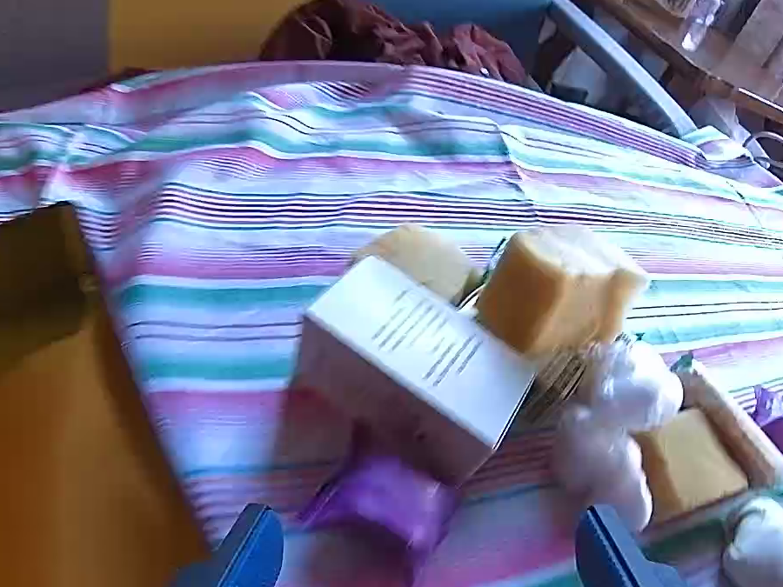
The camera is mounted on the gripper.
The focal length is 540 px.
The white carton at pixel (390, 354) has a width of 65 millimeters.
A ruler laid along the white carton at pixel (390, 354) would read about 96 millimeters.
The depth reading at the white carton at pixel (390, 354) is 219 millimeters.
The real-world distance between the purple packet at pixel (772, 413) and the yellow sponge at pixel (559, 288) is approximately 205 millimeters.
